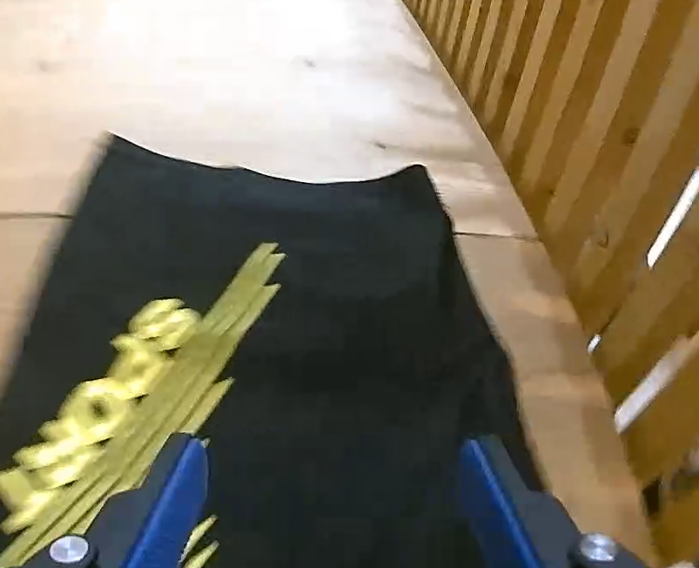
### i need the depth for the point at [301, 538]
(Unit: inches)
About 7.2 inches

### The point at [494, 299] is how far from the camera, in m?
About 0.302 meters

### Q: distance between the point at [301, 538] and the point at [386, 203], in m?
About 0.223 meters

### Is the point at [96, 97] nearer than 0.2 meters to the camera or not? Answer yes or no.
No

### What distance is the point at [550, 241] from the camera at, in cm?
About 33.9 centimeters

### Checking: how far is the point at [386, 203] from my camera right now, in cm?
About 34.6 centimeters

